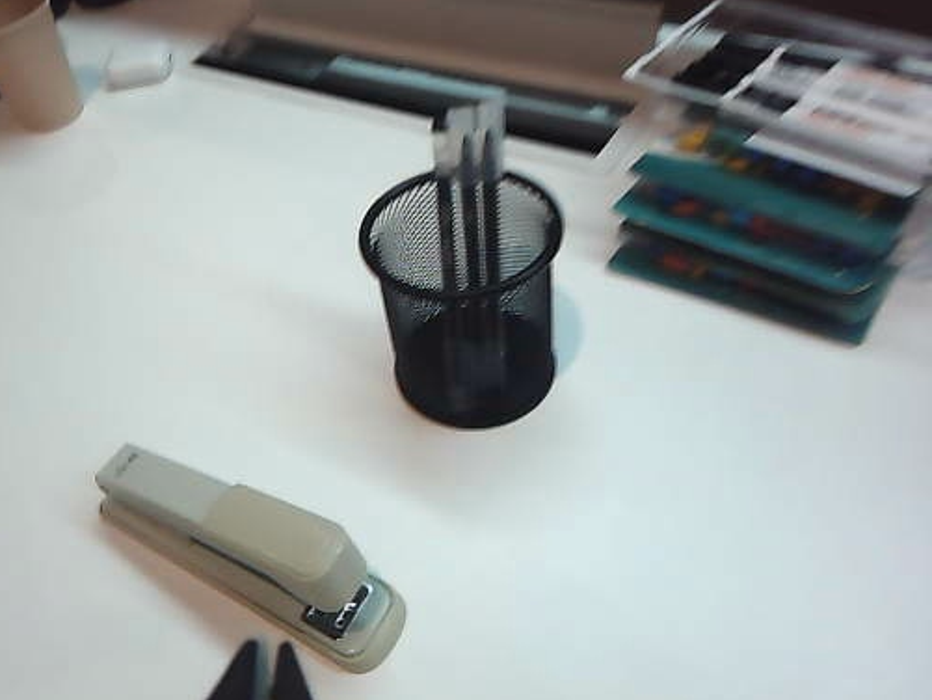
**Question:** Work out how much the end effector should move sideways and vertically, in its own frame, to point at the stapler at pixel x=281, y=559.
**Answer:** You'd move 20 millimeters left and 162 millimeters down.

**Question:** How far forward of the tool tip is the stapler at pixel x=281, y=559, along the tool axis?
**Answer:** Still 170 millimeters.

